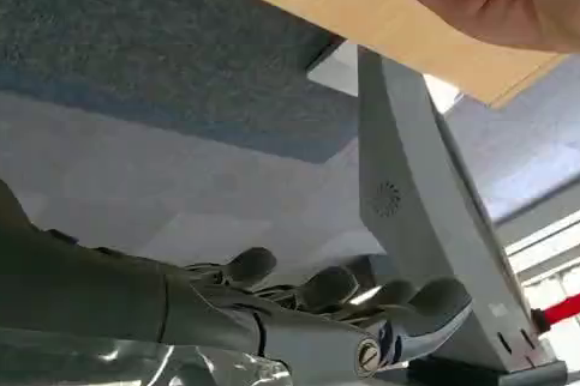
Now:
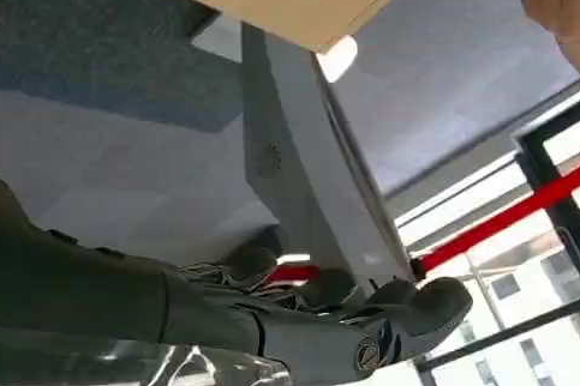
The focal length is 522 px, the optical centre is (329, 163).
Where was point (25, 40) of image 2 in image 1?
[153, 75]
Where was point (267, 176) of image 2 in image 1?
[384, 215]
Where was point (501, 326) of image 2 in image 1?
out of view
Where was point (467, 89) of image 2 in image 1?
out of view
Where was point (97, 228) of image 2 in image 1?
[200, 252]
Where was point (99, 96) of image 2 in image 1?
[214, 127]
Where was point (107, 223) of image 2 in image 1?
[209, 247]
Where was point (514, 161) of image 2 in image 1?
out of view
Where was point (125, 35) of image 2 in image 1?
[244, 69]
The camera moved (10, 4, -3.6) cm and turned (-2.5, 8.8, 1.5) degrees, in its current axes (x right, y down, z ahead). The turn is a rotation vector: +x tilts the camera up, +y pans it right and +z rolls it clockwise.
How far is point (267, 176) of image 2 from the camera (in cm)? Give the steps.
Match in image 1: (384, 215)
Lens distortion: small
Without the rotation = (384, 215) rotated by (2.5, -8.8, -1.5) degrees = (305, 191)
Shift in x = 305 - 267 = 38 px
Pixels from centre = 305 - 329 = -24 px
Depth = (focal length * move right - pixels from centre * move ahead) / shift = (522 * 10 - (-24) * (-3.6)) / 38 = (5220 - 86.4) / 38 = 5133.6 / 38 = 135.1 cm
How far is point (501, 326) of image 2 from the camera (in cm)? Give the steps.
Match in image 1: out of view, so can't triangulate
Estimated depth ≈ 337.3 cm
